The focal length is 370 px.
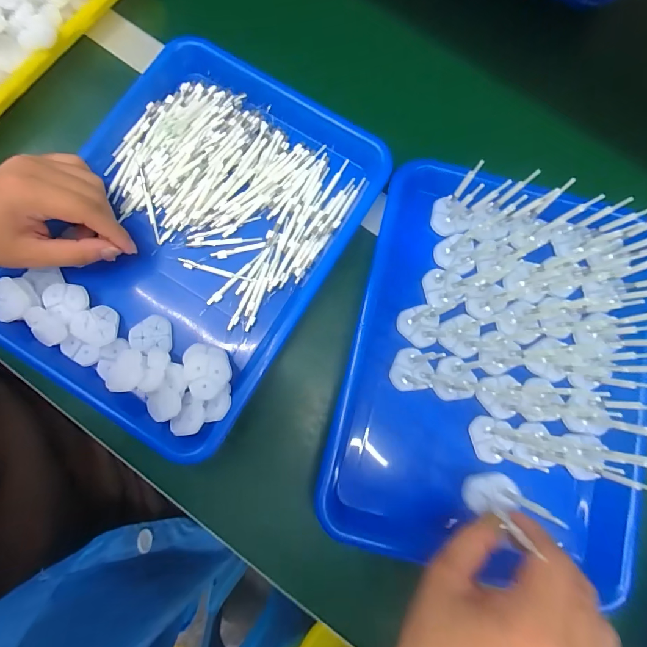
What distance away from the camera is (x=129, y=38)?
0.36 meters

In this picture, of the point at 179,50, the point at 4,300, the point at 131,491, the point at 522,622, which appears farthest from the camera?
the point at 131,491

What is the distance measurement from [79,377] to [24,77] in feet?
0.95

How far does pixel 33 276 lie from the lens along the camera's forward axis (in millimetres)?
312

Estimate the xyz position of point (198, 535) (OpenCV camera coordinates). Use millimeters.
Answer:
(-141, 233, 412)

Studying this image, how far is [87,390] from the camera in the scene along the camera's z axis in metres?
0.30

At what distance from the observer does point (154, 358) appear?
30.1cm

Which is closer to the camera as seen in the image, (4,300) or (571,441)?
(4,300)

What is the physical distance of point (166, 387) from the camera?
29.7 centimetres

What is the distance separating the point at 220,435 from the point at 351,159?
0.928 ft

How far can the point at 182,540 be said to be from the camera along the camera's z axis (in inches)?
15.56

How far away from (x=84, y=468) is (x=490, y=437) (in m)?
0.37

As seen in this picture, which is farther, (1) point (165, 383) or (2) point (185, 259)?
(2) point (185, 259)

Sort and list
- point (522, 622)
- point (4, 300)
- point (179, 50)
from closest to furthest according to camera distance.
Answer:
point (522, 622)
point (4, 300)
point (179, 50)

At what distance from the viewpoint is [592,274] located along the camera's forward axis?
0.35m

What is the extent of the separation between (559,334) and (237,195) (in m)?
0.32

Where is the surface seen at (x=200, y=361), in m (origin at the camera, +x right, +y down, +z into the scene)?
(-0.103, 0.030, 0.301)

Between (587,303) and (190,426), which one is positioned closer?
(190,426)

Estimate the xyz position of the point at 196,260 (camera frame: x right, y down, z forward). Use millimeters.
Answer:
(-118, -59, 331)

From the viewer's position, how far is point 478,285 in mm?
344

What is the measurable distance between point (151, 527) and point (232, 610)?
763mm

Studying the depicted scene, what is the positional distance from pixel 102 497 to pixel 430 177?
429 mm

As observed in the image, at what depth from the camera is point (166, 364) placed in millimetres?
299
